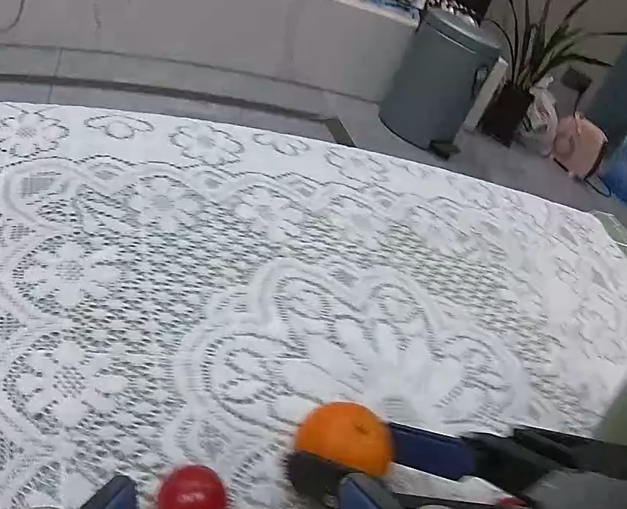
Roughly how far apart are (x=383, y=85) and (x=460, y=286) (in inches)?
59.31

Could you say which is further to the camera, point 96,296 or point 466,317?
point 466,317

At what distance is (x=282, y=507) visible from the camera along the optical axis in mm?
237

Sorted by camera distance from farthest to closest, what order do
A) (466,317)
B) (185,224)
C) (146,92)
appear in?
(146,92)
(466,317)
(185,224)

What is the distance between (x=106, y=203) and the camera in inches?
13.83

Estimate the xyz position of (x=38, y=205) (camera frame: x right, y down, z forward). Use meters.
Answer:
(-0.171, -0.036, 0.326)

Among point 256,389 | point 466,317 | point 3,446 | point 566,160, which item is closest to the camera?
point 3,446

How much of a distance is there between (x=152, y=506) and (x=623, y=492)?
7.43 inches

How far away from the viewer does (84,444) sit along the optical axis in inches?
8.75

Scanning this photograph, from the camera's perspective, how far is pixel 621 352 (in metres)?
0.468

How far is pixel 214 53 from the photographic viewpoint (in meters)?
1.588

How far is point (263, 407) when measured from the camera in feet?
0.905

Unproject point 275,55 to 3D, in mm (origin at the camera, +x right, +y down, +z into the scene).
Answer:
(-100, -611, 1643)

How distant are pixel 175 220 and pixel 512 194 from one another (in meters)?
0.410

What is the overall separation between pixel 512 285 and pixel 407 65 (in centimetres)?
134.8

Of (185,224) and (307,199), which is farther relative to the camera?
(307,199)

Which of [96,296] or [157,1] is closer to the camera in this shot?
[96,296]

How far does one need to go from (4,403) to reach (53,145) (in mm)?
224

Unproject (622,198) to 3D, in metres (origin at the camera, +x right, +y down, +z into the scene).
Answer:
(1.447, -0.315, 2.347)

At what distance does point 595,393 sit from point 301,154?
0.317m

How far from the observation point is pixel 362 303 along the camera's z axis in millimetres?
367

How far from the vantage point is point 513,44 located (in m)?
1.975

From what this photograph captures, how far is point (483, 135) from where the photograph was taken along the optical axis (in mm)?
2082
